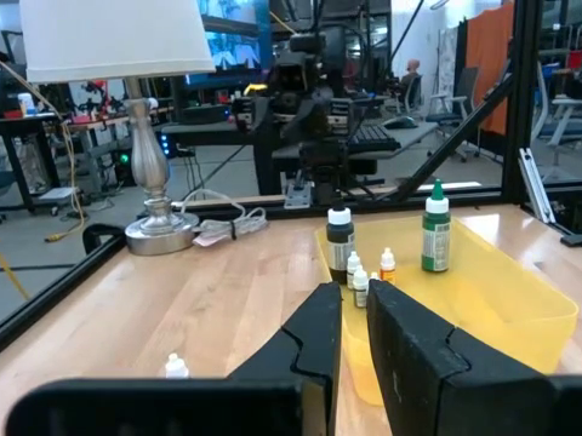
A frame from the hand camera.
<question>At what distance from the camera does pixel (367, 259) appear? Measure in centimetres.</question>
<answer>about 52.1 centimetres</answer>
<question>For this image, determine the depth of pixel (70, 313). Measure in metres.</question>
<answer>about 0.502 metres</answer>
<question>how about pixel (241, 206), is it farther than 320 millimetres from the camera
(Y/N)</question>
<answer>Y</answer>
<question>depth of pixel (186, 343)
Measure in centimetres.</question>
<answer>about 41.9 centimetres</answer>
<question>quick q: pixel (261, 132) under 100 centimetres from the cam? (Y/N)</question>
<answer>Y</answer>
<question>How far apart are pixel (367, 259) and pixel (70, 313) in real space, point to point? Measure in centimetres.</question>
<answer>about 38.4 centimetres</answer>
